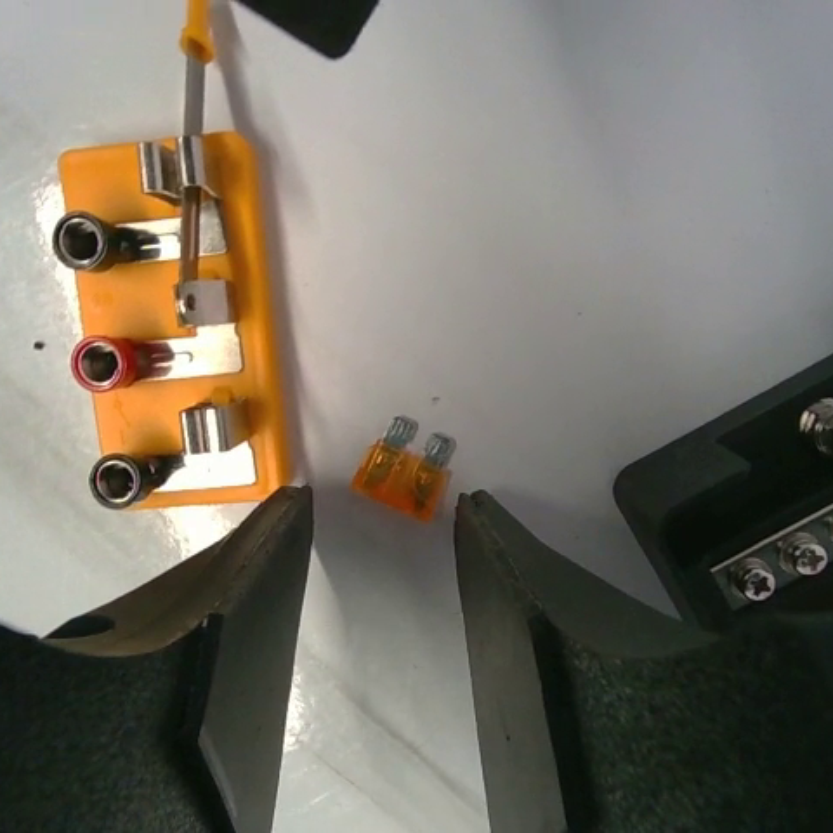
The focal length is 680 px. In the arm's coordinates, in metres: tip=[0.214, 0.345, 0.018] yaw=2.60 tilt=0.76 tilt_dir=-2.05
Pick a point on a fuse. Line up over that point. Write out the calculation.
Fuse: pixel (400, 478)
Where the gripper would land: (371, 499)
Offset right in the picture ≈ 0.006 m
Offset up in the picture ≈ 0.005 m
Picture right, in the arm's axes = (cos(yaw), sin(yaw)) = (cos(2.60), sin(2.60)) = (-0.857, 0.516)
Picture up, in the arm's axes = (-sin(yaw), cos(yaw)) = (-0.516, -0.857)
Move = offset right · picture right + offset up · picture up = 0.006 · (-0.857, 0.516) + 0.005 · (-0.516, -0.857) = (-0.008, -0.001) m
Goal = tip + move = (0.214, 0.345) + (-0.008, -0.001) = (0.206, 0.344) m
Distance to move = √((-0.008)² + (-0.001)²) = 0.008 m
Lined up before the move (within 0.02 m)? 0.008 < 0.02, so yes
